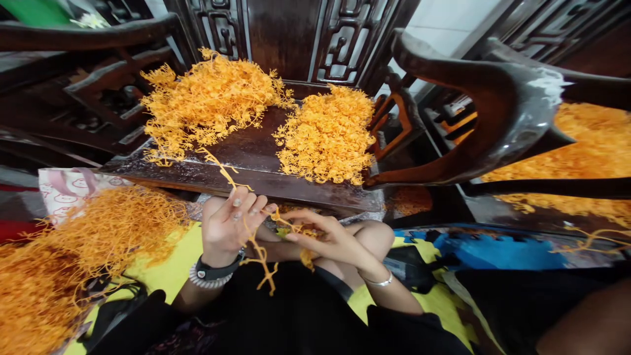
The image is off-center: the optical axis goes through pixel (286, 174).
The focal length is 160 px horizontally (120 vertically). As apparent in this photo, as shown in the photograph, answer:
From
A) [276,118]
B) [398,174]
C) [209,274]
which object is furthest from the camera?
[276,118]

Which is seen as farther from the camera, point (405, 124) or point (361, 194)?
point (361, 194)

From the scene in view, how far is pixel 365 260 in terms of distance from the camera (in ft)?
0.674

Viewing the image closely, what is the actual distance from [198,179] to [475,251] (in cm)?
101.9

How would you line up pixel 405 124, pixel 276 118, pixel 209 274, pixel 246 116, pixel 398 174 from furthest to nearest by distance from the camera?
pixel 276 118 → pixel 246 116 → pixel 398 174 → pixel 405 124 → pixel 209 274

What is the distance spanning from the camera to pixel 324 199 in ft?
1.064

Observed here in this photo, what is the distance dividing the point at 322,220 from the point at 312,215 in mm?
17

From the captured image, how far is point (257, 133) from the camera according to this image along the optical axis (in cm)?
44.9

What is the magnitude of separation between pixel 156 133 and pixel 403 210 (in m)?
0.929

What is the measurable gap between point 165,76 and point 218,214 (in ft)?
1.478

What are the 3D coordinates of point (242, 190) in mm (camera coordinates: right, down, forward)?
(-55, 26, 195)

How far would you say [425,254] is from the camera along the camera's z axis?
0.529 meters

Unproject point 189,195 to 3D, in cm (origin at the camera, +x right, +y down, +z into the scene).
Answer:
(-34.3, 9.8, 55.1)

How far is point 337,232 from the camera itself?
20.8cm

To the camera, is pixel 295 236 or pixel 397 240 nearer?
pixel 295 236

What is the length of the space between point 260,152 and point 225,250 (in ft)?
0.947

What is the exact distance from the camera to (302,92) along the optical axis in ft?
1.736

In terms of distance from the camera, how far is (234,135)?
0.441 meters

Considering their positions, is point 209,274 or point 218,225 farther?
point 209,274

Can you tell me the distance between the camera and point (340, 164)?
0.342 meters

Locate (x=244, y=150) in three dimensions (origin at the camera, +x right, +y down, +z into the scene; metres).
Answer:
(-0.109, -0.086, 0.407)

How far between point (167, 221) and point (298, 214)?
53.2cm

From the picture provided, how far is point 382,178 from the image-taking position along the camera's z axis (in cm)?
33.7
